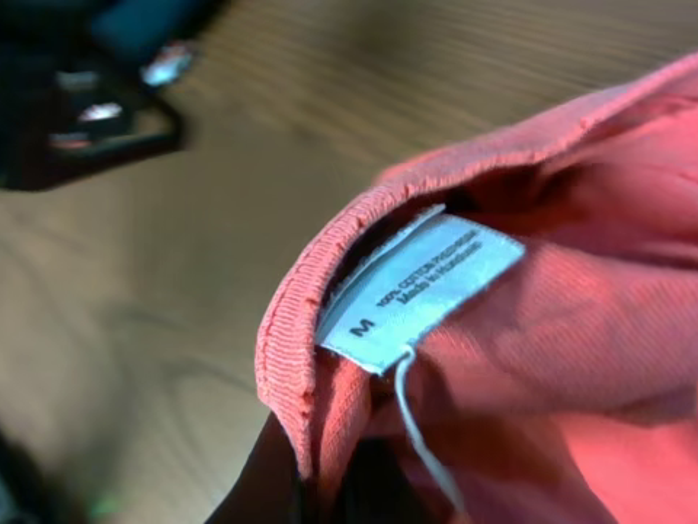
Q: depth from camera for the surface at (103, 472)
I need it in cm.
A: 38 centimetres or so.
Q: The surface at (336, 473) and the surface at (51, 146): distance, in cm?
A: Estimated: 15 centimetres.
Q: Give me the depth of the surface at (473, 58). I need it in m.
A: Estimated at 0.32 metres.
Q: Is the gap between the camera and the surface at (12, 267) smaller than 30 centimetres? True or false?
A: false
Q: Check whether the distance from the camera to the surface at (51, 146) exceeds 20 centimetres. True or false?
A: false
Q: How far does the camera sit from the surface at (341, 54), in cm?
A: It's roughly 36 centimetres from the lens.
